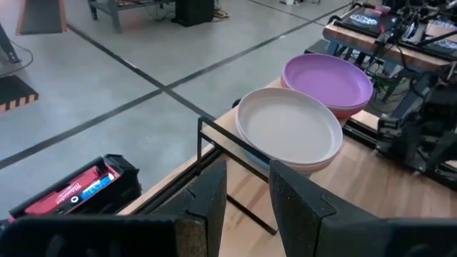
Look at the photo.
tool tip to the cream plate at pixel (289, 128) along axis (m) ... 0.297
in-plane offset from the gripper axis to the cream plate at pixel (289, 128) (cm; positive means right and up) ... [9.6, -8.4]
